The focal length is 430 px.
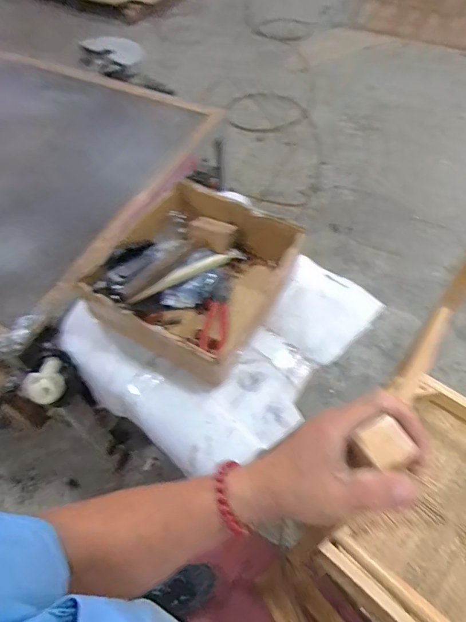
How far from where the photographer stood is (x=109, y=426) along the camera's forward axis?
51.95 inches

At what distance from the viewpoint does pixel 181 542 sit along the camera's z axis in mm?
337

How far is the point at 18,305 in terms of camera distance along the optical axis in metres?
1.106

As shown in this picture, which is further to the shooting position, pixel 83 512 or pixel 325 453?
pixel 83 512

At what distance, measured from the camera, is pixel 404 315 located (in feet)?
5.728

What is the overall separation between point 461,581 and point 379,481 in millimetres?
633

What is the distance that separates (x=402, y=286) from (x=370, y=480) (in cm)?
180.7

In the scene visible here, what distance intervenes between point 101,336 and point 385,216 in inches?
64.63

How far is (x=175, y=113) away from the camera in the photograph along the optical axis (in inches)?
46.85

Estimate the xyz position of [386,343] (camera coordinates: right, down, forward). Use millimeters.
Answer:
(630, 132, 1741)

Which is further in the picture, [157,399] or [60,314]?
[60,314]

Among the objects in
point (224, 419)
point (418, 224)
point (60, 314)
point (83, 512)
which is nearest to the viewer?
point (83, 512)

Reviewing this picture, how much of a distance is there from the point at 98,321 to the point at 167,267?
169 millimetres

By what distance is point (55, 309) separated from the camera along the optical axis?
82.9 centimetres

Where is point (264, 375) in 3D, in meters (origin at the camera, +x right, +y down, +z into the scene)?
(0.055, 0.113, 0.747)

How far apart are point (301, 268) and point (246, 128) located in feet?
5.643

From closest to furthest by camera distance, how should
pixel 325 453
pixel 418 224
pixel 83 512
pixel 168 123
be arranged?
pixel 325 453
pixel 83 512
pixel 168 123
pixel 418 224

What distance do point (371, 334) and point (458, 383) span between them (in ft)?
1.192

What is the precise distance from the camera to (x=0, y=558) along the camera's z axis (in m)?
0.286

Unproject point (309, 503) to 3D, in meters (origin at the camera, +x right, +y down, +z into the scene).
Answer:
(0.052, 0.131, 0.291)

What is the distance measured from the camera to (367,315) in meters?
0.878

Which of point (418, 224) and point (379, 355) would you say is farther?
point (418, 224)

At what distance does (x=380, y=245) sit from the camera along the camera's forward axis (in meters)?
2.113
